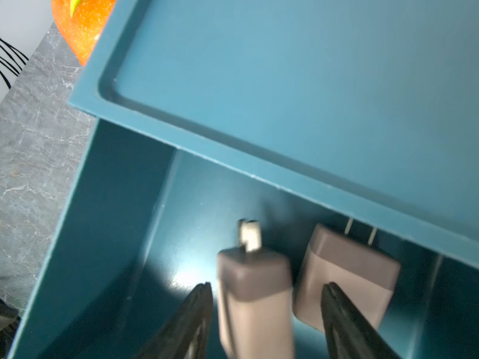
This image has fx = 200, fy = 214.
Operator: If you stood in front of the camera looking at it, would the orange pumpkin located at (x=79, y=26) be on your right?
Robot: yes
Operator: Measured horizontally, which side edge of the photo is a longer distance from the drawer located at (x=157, y=205): right or left?
Robot: right
Operator: To get the drawer located at (x=157, y=205) out of the picture by the longest sideways route, do I slide it left or right?
Robot: right
Operator: Would shifting the gripper to the right, as the camera sees it, shrink its sideways misalignment with the orange pumpkin located at (x=79, y=26)?
Robot: no
